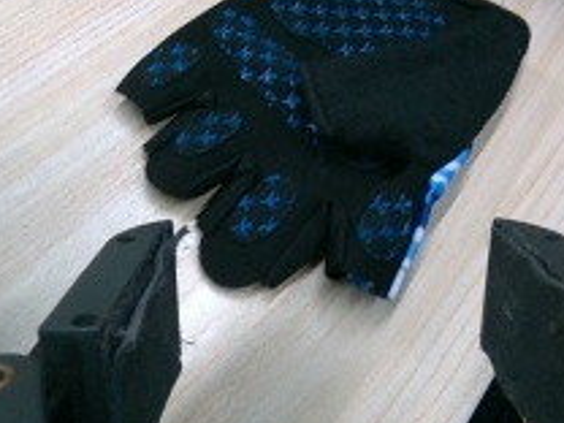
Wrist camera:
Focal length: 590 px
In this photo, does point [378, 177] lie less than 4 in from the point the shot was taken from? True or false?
false
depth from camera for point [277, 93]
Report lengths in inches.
Around 6.3 in.
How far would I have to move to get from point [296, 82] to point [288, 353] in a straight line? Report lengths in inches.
That's roughly 2.9 in.
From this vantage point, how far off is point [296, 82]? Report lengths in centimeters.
Around 16.2 cm.
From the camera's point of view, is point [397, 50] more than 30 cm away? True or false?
false
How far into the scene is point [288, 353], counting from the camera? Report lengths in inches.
I'd estimate 5.2 in.
